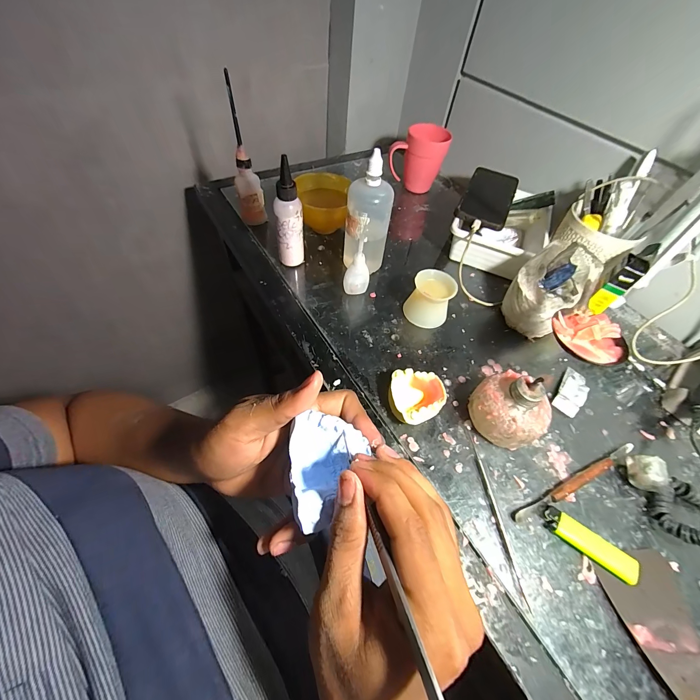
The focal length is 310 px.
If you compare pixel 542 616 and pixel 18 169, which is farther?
pixel 18 169

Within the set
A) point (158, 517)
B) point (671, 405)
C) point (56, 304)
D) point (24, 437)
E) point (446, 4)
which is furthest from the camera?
point (56, 304)

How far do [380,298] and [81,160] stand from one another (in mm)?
561

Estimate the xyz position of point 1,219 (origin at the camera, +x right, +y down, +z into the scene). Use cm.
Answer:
(-59.7, -22.3, 52.6)

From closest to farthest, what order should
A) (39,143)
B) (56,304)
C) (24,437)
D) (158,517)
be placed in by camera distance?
(158,517), (24,437), (39,143), (56,304)

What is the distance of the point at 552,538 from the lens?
29.1cm

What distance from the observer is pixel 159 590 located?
19.8 cm

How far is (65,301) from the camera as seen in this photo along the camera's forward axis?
0.678 m

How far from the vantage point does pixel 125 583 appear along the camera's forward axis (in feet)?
0.624

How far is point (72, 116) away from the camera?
1.534 feet

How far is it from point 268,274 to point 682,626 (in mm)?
566

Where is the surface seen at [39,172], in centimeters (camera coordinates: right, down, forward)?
(-50.6, -28.9, 50.0)

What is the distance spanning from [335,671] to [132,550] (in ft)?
0.494

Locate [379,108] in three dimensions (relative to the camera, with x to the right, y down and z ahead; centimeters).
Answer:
(6.5, -54.3, 69.1)

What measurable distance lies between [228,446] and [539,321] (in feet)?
1.284

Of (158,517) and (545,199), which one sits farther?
(545,199)

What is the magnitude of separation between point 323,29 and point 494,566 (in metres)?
0.842

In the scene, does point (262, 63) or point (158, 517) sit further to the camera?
point (262, 63)

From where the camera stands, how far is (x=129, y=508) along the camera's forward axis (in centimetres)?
22.2

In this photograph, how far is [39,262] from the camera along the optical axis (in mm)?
604

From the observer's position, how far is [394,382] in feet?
1.141

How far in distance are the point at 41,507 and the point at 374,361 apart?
31.1 cm

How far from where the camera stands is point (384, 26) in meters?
0.570
